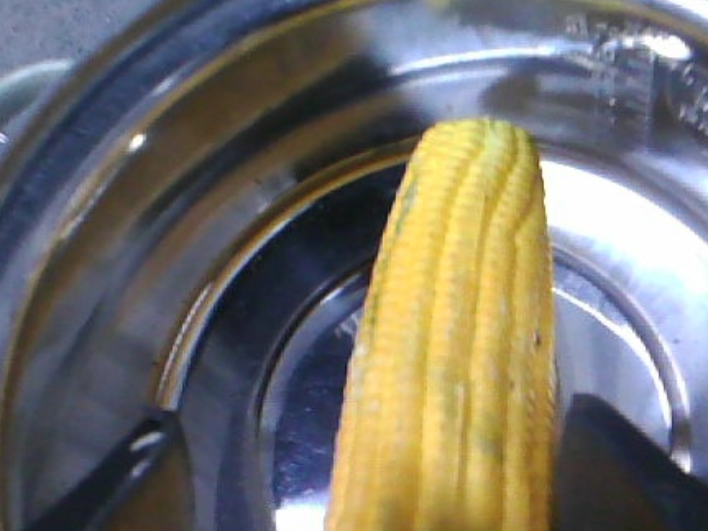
the depth at the point at (416, 115)? about 248 mm
Depth reading at the point at (649, 244)? about 234 mm
Does the point at (211, 204) sit beyond the 550 mm mark from the camera? Reply YES or NO. NO
